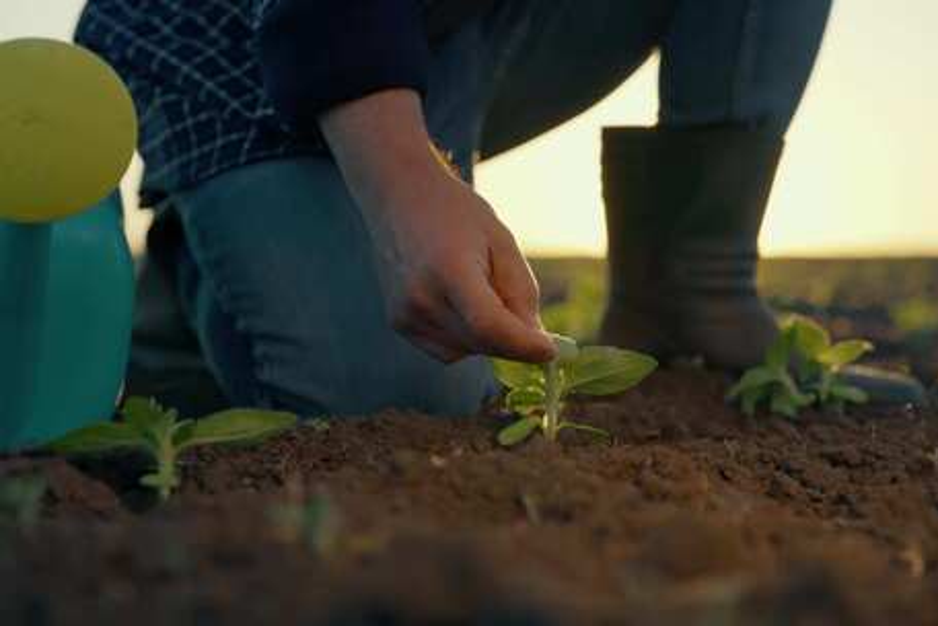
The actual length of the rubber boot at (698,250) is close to 1.1 ft.
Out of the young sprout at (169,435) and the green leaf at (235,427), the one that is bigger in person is the young sprout.
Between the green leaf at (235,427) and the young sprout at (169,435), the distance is 0.2 ft.
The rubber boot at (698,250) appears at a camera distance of 6.0 ft.
